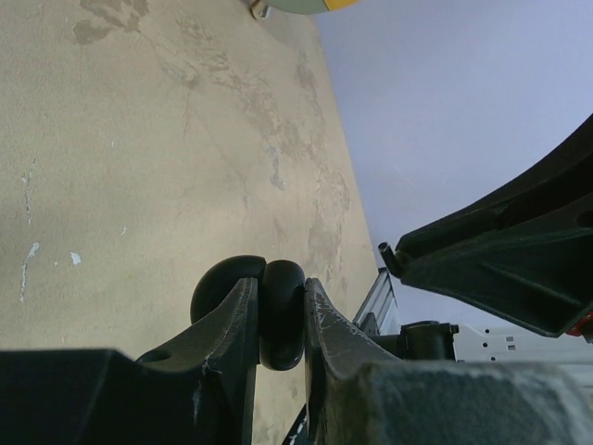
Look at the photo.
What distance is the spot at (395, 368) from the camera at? I'd say 3.2cm.
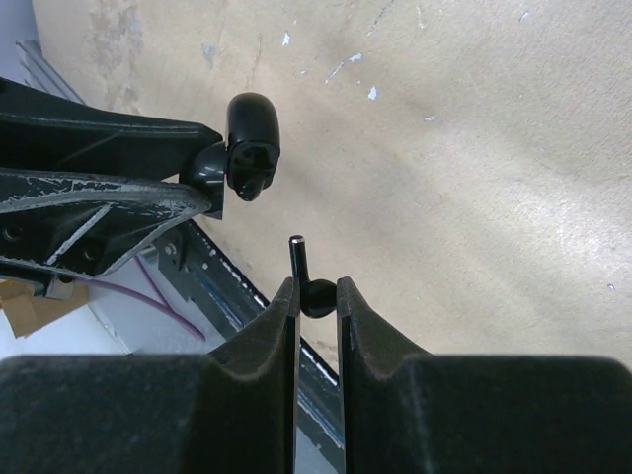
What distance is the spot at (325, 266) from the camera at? I'd say 30.3cm.
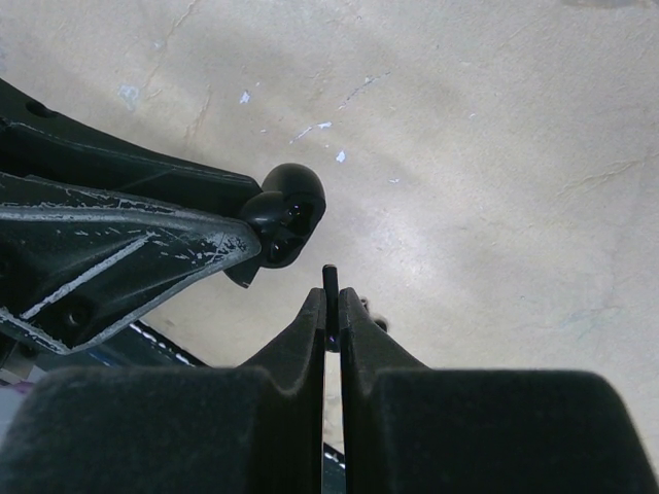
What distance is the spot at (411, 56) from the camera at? I'd say 22.4cm.
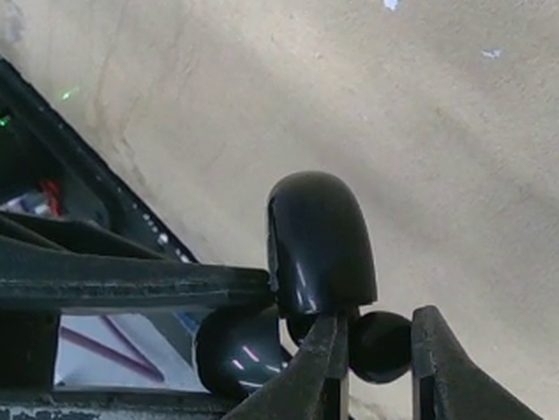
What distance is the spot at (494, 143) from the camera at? I'd say 20.3cm.
